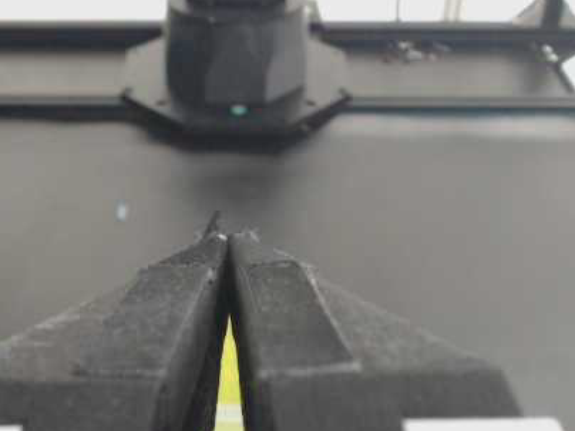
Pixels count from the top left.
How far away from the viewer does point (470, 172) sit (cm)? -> 73.4 cm
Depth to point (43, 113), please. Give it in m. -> 0.802 m
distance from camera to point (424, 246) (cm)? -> 63.5 cm
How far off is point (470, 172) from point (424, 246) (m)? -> 0.125 m
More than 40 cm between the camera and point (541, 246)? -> yes
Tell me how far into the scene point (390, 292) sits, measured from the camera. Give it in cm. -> 58.6 cm
